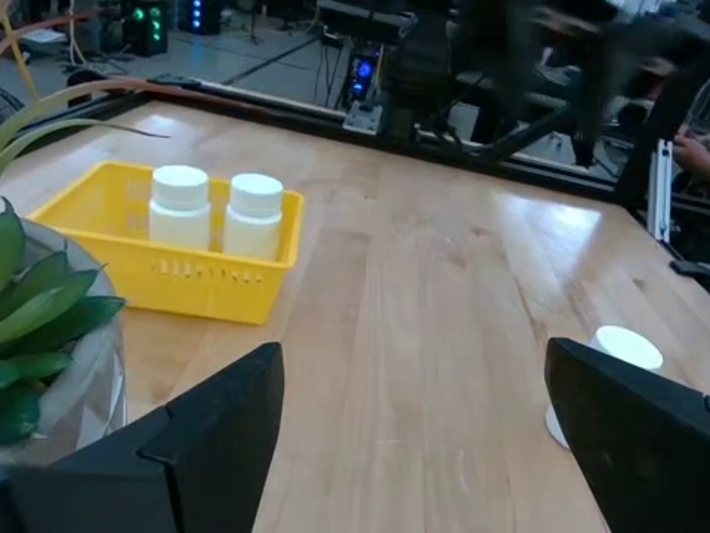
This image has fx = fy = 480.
Question: distance camera point 448,135
(in mm) Roughly is fine.
Answer: Approximately 730 mm.

Question: distance camera the basket at 218,212
(in mm) Roughly is fine.
Answer: Approximately 359 mm.

Question: distance camera point 127,293
(in mm) Roughly is fine.
Answer: Approximately 292 mm.

